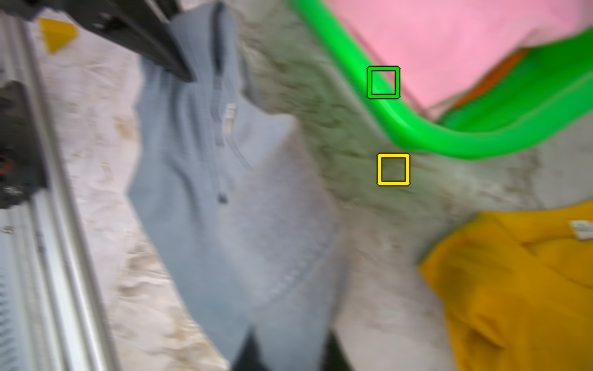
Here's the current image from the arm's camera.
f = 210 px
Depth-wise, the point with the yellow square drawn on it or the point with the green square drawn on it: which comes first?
The point with the green square drawn on it

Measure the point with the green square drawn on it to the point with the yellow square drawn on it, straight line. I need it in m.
Around 0.106m

